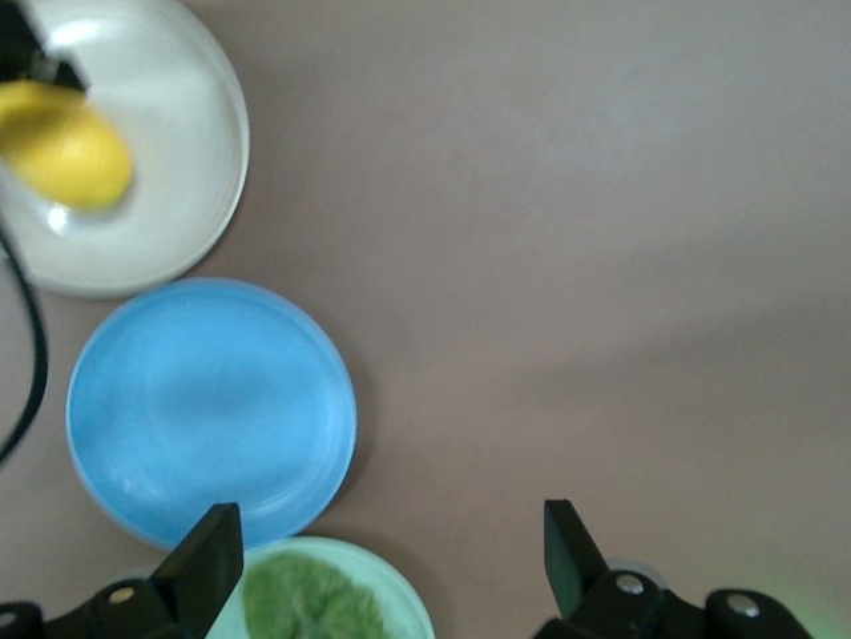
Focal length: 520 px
The plate at (x=210, y=396) is the target; the vertical direction the lemon at (x=60, y=145) needs to travel in the image is down.
If the robot picked up the plate at (x=210, y=396), it would carry it to the lemon at (x=60, y=145) by moving it to the left in the frame.
